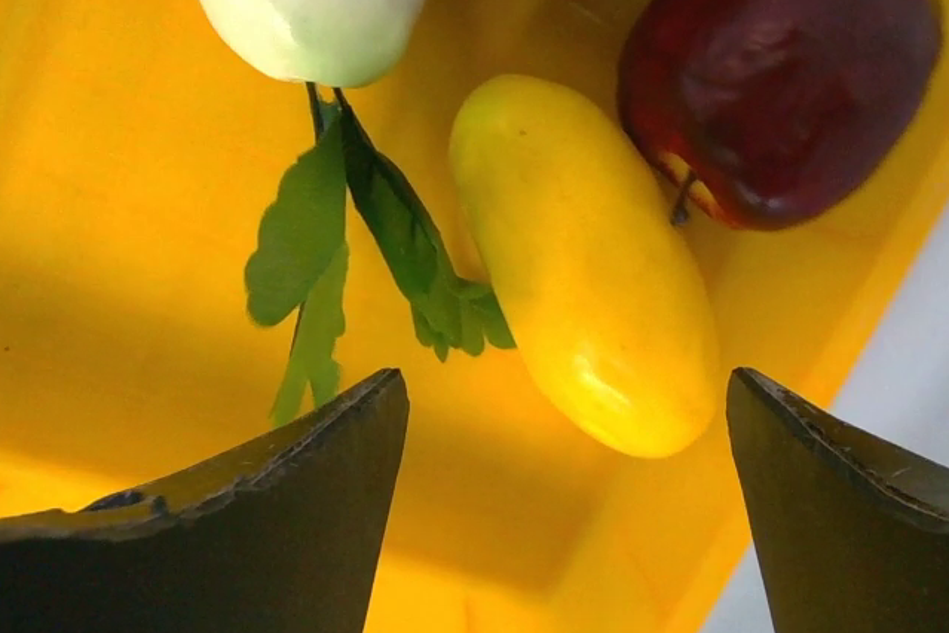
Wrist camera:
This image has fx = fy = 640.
Horizontal direction the rigid yellow tray @ 119,141 must be moved in the image to align with the gripper: right.
Horizontally in the image, the dark red fruit @ 778,60 is, relative to the rigid yellow tray @ 119,141, to the right.
